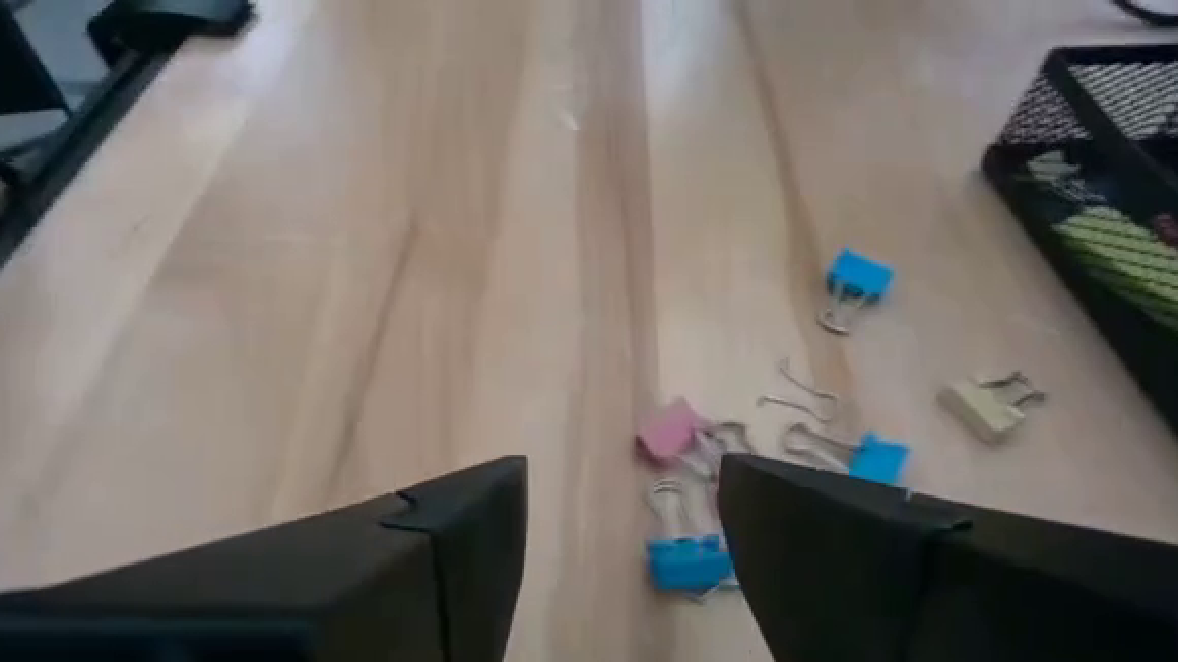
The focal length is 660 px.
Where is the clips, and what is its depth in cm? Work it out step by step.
Position in the image: (689, 559)
Endpoints: (671, 481), (697, 600)
Size in the image = sqrt((697 - 671)^2 + (600 - 481)^2) = 122 px
True size ≈ 2.6 cm
Distance = focal length * true size / size in the image = 660 * 2.6 / 122 = 14.1 cm
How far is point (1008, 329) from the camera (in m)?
0.177
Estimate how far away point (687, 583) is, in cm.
13.3
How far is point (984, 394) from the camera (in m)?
0.159
